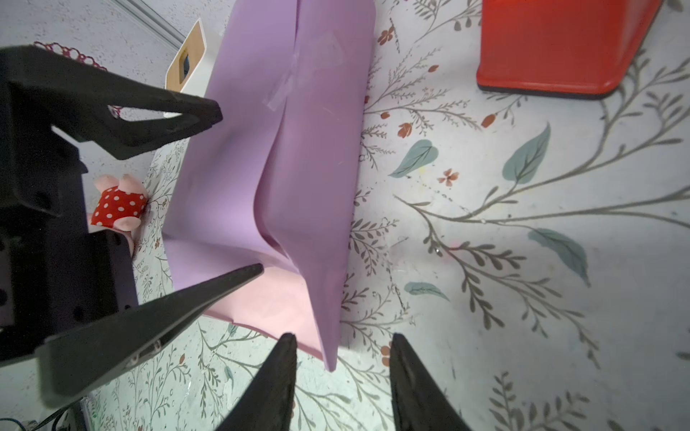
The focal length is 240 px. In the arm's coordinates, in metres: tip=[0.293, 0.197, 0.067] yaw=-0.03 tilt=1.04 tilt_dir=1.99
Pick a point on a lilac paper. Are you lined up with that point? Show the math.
Lilac paper: pixel (262, 202)
Spot straight below the gripper: (402, 343)
Error right in the picture ≈ -0.038 m
Error up in the picture ≈ 0.062 m
Picture right, in the arm's axes = (cos(yaw), sin(yaw)) = (cos(-0.03), sin(-0.03)) = (1.000, -0.030)
Picture up, in the arm's axes = (-sin(yaw), cos(yaw)) = (0.030, 1.000)
Move = error right × picture right + error up × picture up = -0.038 × (1.000, -0.030) + 0.062 × (0.030, 1.000) = (-0.036, 0.063) m
Goal = tip + move = (0.293, 0.197) + (-0.036, 0.063) = (0.257, 0.260) m
Distance to move = √((-0.036)² + 0.063²) = 0.073 m
Lined up (within 0.02 m)? 0.073 ≥ 0.02, so no
